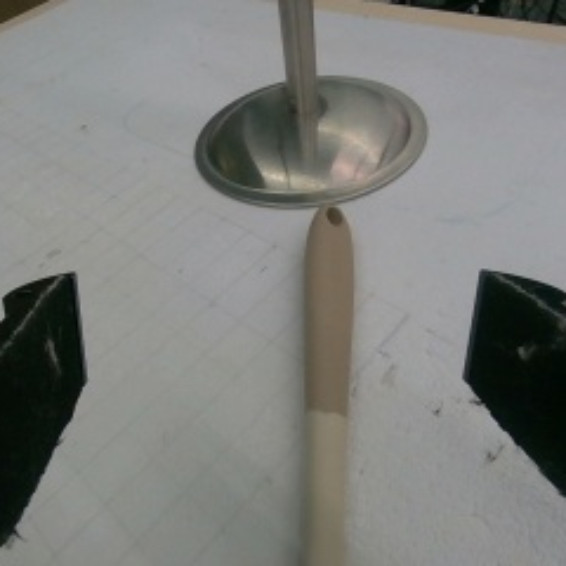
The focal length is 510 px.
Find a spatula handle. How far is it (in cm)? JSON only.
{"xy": [328, 307], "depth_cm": 21.9}
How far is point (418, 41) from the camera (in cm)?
39.4
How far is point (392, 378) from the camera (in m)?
0.206
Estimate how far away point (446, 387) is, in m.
0.198
